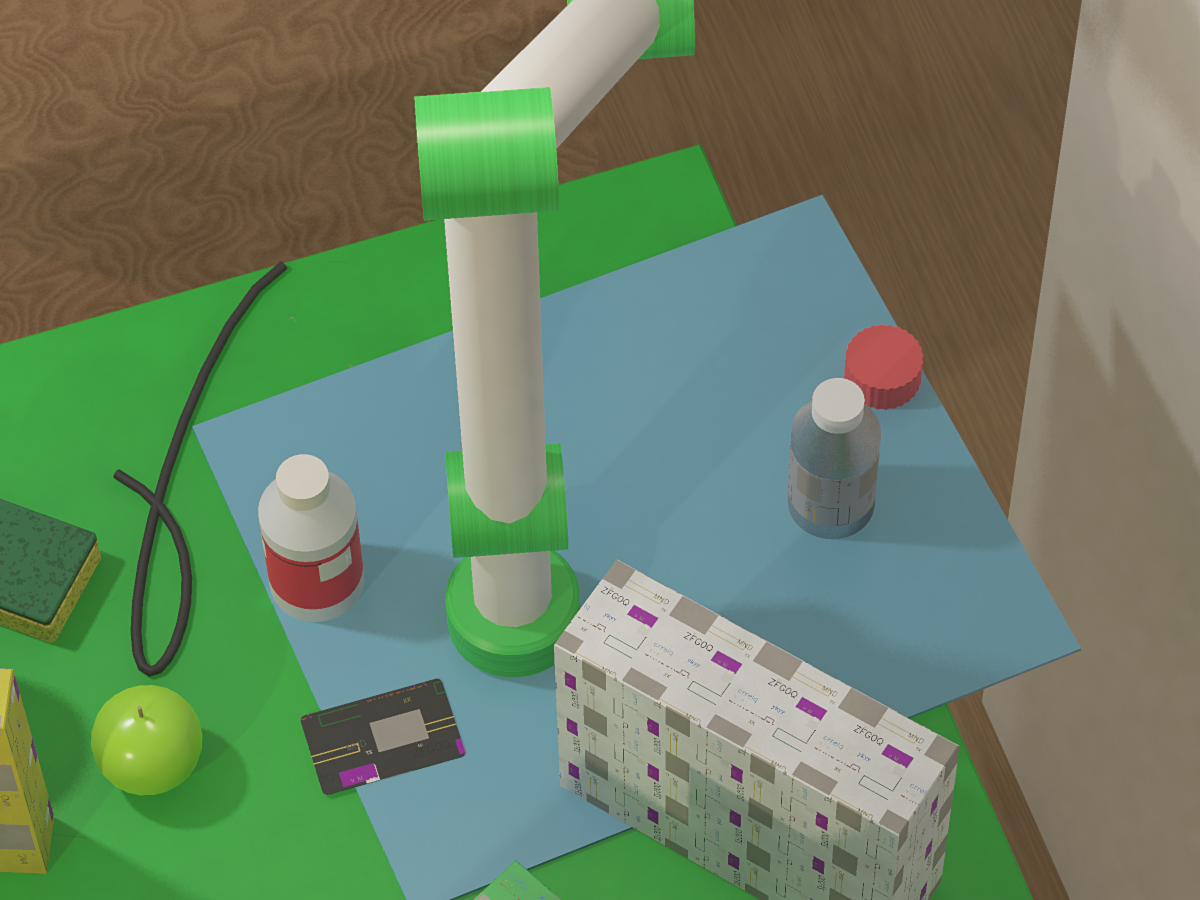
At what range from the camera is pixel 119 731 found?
7.613 feet

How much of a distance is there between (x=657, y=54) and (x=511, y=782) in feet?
1.464

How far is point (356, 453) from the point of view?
2479mm

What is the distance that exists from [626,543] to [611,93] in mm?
1393

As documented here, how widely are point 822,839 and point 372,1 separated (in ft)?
2.672

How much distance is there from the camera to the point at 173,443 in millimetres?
2480

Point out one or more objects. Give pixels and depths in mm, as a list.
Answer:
- bottle (834, 461): 2373 mm
- card (382, 736): 2376 mm

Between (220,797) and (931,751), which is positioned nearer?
(931,751)

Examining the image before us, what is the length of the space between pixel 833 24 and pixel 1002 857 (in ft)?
5.299

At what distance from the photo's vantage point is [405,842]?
2.340 meters

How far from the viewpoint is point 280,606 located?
242.0cm

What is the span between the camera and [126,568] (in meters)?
2.442

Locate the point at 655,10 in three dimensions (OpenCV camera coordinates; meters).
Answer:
(0.029, -0.233, 2.161)

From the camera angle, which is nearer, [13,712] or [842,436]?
[13,712]

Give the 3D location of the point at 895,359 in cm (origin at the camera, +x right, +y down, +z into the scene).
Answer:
(18.0, -5.5, 248.2)

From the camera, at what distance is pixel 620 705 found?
2225mm

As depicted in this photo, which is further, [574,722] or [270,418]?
[270,418]

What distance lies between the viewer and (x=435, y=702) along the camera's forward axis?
2387mm
